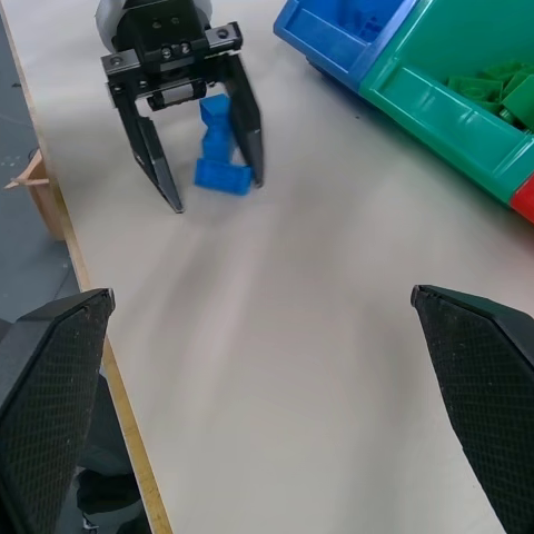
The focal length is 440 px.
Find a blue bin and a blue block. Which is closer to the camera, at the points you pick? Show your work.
Blue bin: pixel (343, 36), depth ≈ 28.4 cm
Blue block: pixel (214, 175), depth ≈ 24.8 cm
Compare the depths: 24.8 < 28.4
Closer: blue block
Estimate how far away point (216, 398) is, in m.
0.168
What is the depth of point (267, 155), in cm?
27.3
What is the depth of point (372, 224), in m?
0.227
